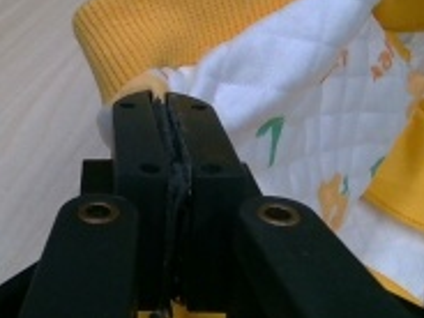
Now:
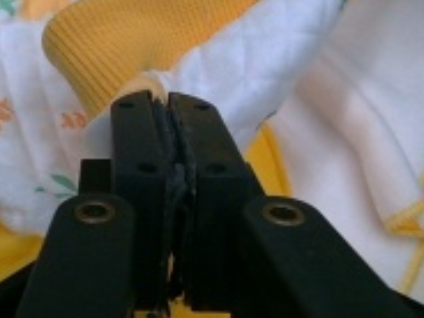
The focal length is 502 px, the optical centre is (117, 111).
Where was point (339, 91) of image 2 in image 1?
out of view
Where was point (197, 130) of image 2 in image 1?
on the gripper
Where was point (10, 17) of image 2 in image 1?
hidden
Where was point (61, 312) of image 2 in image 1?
on the gripper
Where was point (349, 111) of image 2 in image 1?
out of view
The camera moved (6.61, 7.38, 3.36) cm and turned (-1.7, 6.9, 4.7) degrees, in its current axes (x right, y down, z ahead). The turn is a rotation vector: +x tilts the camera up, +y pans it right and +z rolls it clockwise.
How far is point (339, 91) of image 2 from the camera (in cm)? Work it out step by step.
In image 1: out of view, so can't triangulate
Depth ~ 17.7 cm
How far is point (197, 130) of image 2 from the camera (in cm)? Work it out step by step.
In image 1: it moves with the camera, so can't triangulate
Depth ~ 8.7 cm
